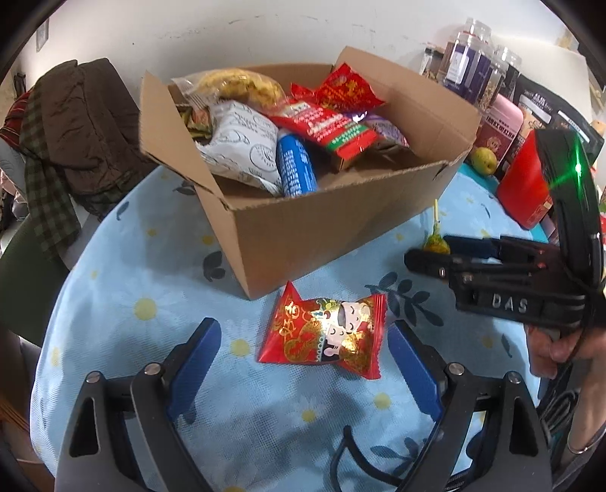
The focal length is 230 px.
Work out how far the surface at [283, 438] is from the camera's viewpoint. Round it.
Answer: Approximately 4 inches.
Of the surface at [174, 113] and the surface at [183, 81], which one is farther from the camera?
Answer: The surface at [183, 81].
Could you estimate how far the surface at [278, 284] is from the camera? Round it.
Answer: Approximately 6 inches.
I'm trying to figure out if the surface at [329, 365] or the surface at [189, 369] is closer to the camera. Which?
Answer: The surface at [189, 369].
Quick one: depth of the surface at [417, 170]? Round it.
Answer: Approximately 5 inches.
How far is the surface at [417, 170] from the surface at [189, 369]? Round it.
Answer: Approximately 6 inches.
